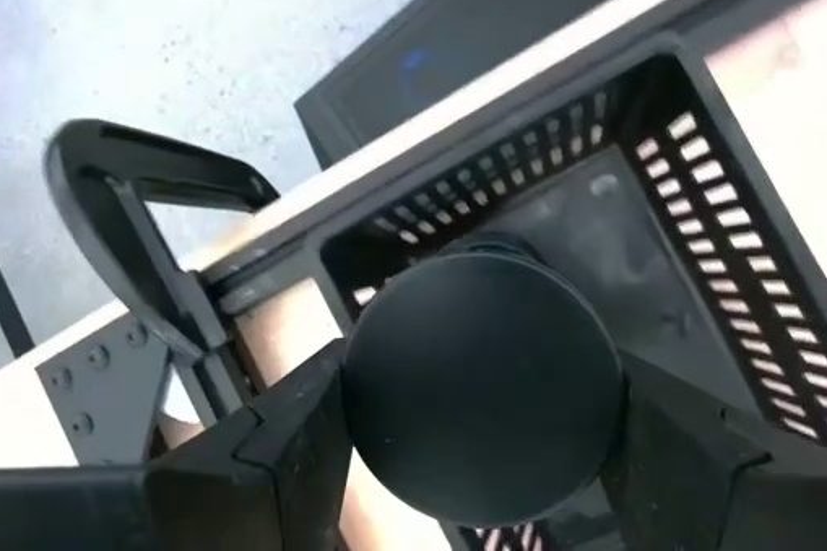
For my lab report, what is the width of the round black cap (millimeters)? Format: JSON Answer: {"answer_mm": 45}
